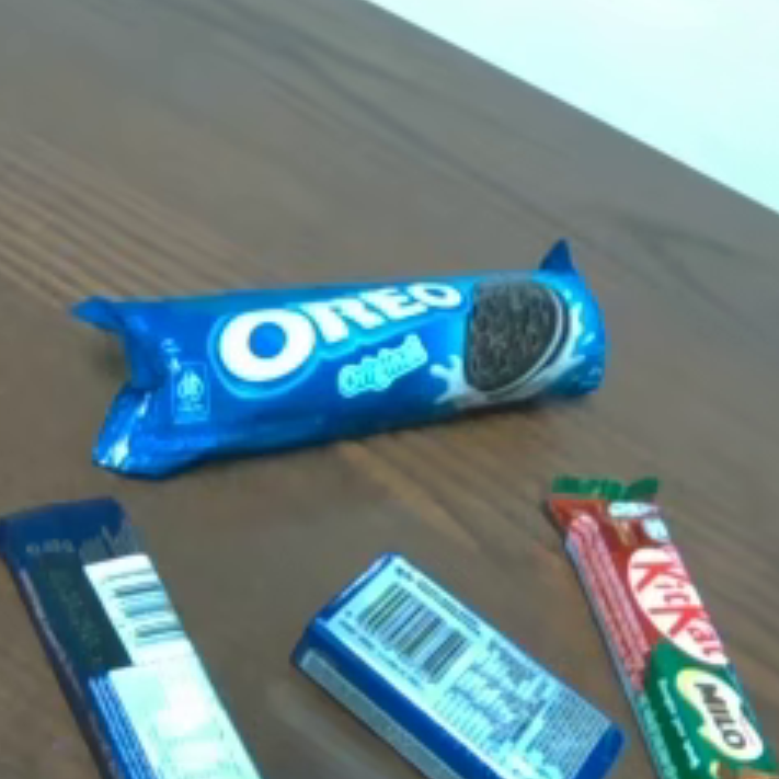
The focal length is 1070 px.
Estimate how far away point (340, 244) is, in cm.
41.3
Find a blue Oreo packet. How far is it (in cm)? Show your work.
Location: (297, 366)
Edge pixels: (337, 287), (354, 434)
Size in pixels = √((354 − 337)² + (434 − 287)²) = 148 px
Real size ≈ 4.4 cm
Depth = focal length × real size ÷ size in pixels = 1070 × 4.4 ÷ 148 = 31.8 cm
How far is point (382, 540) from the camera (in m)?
0.32
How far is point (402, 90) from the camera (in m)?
0.52
